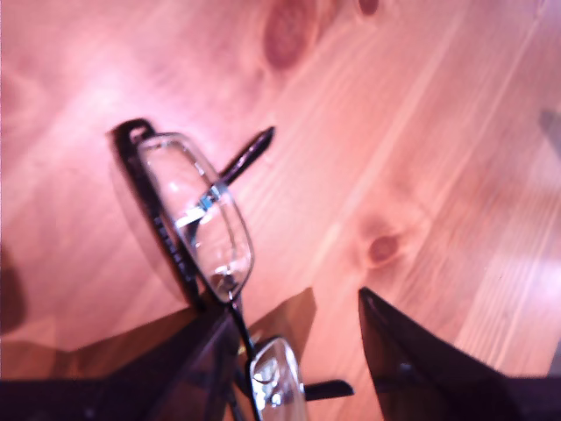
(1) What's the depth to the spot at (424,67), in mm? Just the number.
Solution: 181
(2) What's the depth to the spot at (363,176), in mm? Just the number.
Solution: 163
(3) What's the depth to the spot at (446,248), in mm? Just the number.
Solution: 190
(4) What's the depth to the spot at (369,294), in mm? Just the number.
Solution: 126
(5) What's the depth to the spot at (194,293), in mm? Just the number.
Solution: 126
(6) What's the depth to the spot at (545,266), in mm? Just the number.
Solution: 235
